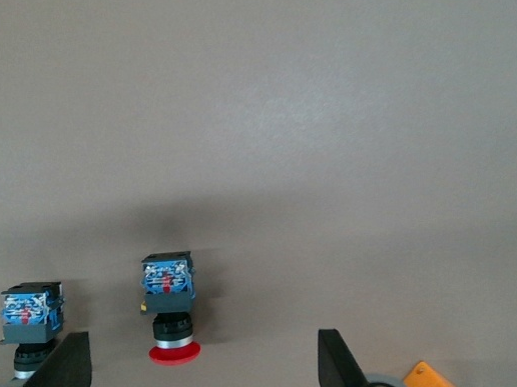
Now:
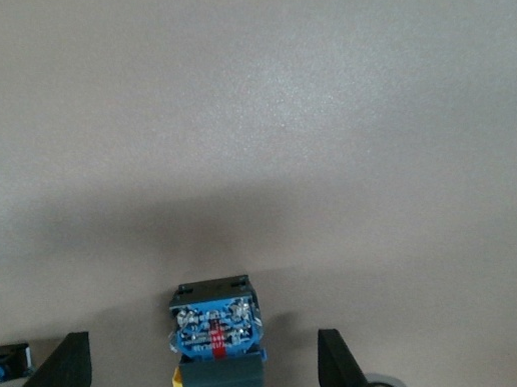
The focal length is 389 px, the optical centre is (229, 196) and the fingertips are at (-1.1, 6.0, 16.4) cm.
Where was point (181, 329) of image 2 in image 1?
[147, 275]
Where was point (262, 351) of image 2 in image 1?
[192, 292]
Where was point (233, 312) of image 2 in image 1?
[175, 268]
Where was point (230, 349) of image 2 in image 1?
[172, 288]
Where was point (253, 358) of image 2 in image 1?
[185, 294]
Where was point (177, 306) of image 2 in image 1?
[146, 263]
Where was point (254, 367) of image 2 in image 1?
[185, 299]
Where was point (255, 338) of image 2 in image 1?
[187, 283]
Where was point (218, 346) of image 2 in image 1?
[166, 286]
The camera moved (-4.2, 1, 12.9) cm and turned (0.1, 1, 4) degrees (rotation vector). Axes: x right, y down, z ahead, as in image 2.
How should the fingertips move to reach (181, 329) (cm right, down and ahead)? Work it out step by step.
Same point in image 1: (147, 275)
Lens distortion: small
Corrected for the turn = (147, 275) rotated by (-0.1, -1, -4) degrees = (146, 282)
Shift in y = 282 − 329 = -47 px
Pixels from centre = 282 − 196 = 86 px
Depth = (focal length × move down − pixels from centre × move ahead) / shift = (389 × 1 − 86 × 12.9) / (-47) = (389 − 1109.4) / (-47) = -720.4 / (-47) = 15.3 cm
Right of the camera = (x − centre x) × depth / focal length = (181 − 229) × 15.3 / 389 = -1.9 cm
Down from the camera = (y − centre y) × depth / focal length = (329 − 196) × 15.3 / 389 = 5.2 cm
Offset = (right, down, depth) − fingertips = (-1.9, 5.2, 15.3) − (-1.1, 6.0, 16.4) = (-0.8, -0.8, -1.1) cm
Is that point where the fingertips would close? yes
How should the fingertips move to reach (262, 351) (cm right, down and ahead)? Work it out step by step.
Same point in image 1: (192, 292)
Lens distortion: small
Corrected for the turn = (192, 292) rotated by (-0.1, -1, -4) degrees = (192, 295)
Shift in x = 192 − 262 = -70 px
Pixels from centre = 192 − 229 = -37 px
Depth = (focal length × move right − pixels from centre × move ahead) / shift = (389 × (-4.2) − (-37) × 12.9) / (-70) = (-1633.8 − (-477.3)) / (-70) = -1156.5 / (-70) = 16.5 cm
Right of the camera = (x − centre x) × depth / focal length = (262 − 229) × 16.5 / 389 = 1.4 cm
Down from the camera = (y − centre y) × depth / focal length = (351 − 196) × 16.5 / 389 = 6.6 cm
Offset = (right, down, depth) − fingertips = (1.4, 6.6, 16.5) − (-1.1, 6.0, 16.4) = (2.5, 0.6, 0.1) cm
Is that point where the fingertips would close? maybe
